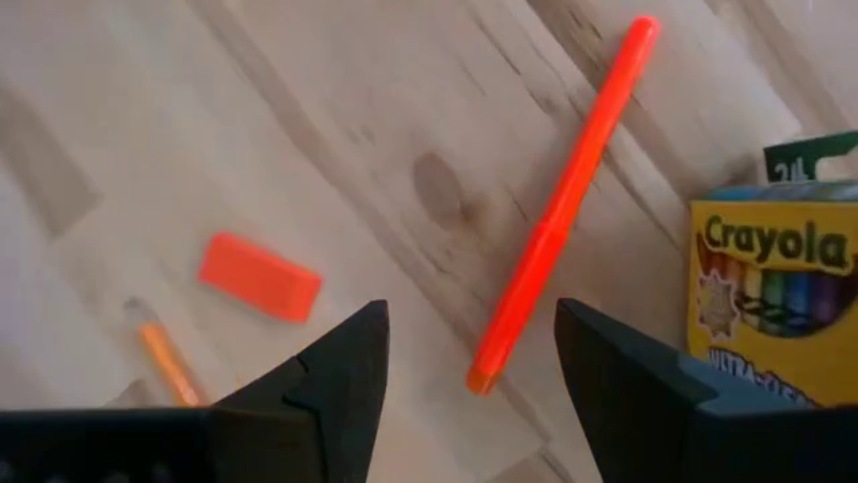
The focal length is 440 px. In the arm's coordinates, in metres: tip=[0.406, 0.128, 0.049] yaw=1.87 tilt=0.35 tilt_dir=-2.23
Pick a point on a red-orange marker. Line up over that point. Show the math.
Red-orange marker: at (550, 234)
Spot straight below the gripper: (495, 283)
Gap right in the picture: about 0.019 m
Gap up in the picture: about 0.019 m
Picture right, in the arm's axes = (cos(yaw), sin(yaw)) = (cos(1.87), sin(1.87)) = (-0.295, 0.956)
Picture up, in the arm's axes = (-sin(yaw), cos(yaw)) = (-0.956, -0.295)
Move = gap right * picture right + gap up * picture up = 0.019 * (-0.295, 0.956) + 0.019 * (-0.956, -0.295) = (-0.024, 0.013) m
Goal = tip + move = (0.406, 0.128) + (-0.024, 0.013) = (0.382, 0.141) m
Length of the move = sqrt((-0.024)^2 + 0.013^2) = 0.027 m
Lined up to begin with (within 0.02 m)? 0.027 >= 0.02, so no
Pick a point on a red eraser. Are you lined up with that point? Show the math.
Red eraser: at (243, 269)
Spot straight below the gripper: (495, 283)
Gap right in the picture: about -0.098 m
Gap up in the picture: about 0.003 m
Picture right, in the arm's axes = (cos(yaw), sin(yaw)) = (cos(1.87), sin(1.87)) = (-0.295, 0.956)
Picture up, in the arm's axes = (-sin(yaw), cos(yaw)) = (-0.956, -0.295)
Move = gap right * picture right + gap up * picture up = -0.098 * (-0.295, 0.956) + 0.003 * (-0.956, -0.295) = (0.026, -0.095) m
Goal = tip + move = (0.406, 0.128) + (0.026, -0.095) = (0.432, 0.033) m
Length of the move = sqrt(0.026^2 + (-0.095)^2) = 0.098 m
Lined up (within 0.02 m)? 0.098 >= 0.02, so no
